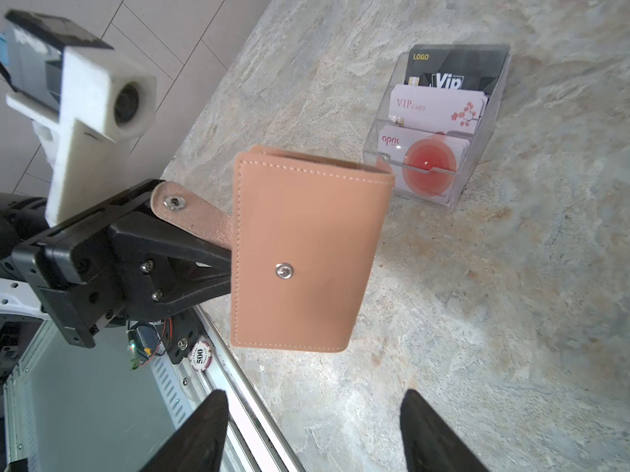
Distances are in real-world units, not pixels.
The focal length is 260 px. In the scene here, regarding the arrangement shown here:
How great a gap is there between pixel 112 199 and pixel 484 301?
31.0 centimetres

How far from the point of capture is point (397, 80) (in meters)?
0.295

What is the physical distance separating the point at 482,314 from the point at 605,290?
88 millimetres

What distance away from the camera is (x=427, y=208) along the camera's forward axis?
0.990 ft

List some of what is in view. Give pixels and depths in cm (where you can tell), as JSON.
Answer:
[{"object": "card holder", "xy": [304, 253], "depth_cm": 13.4}, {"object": "pale pink card", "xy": [436, 108], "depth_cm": 26.9}, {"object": "clear plastic stand", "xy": [495, 99]}, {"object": "marbled table", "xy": [557, 286], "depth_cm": 23.0}, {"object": "metal stud", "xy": [283, 271], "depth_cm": 13.6}]

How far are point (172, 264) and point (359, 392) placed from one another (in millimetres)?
223

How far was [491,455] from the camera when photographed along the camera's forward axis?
0.215 m

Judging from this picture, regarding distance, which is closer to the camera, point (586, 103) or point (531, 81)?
point (586, 103)

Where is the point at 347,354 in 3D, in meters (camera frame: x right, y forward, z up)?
(0.037, 0.293, -0.125)

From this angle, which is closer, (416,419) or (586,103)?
(416,419)

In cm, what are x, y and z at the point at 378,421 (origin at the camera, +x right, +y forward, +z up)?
(6.4, 26.0, -17.5)

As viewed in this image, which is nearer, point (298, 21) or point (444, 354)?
point (444, 354)

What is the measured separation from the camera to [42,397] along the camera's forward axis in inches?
21.75

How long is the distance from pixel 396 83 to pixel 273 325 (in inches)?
10.75

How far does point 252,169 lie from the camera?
11.4 cm

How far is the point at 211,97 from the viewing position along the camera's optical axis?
0.585 m

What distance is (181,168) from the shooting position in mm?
559

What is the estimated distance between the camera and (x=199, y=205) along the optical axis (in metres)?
0.159
